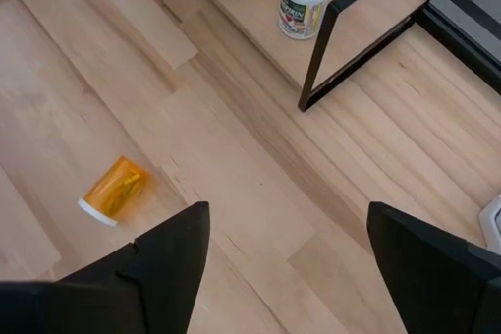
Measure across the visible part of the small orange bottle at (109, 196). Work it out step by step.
Real size ≈ 6.9 cm
Edge pixels: (94, 217), (135, 163)
Size in the image = sqrt((135 - 94)^2 + (217 - 163)^2) = 68 px
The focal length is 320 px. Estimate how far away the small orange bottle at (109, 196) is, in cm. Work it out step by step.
Distance = focal length * real size / size in the image = 320 * 6.9 / 68 = 32.5 cm
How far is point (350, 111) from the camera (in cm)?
39.9
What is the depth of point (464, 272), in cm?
6.3
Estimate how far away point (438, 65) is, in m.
0.417
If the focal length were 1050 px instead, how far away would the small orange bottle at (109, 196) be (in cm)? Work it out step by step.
Distance = focal length * real size / size in the image = 1050 * 6.9 / 68 = 106.5 cm
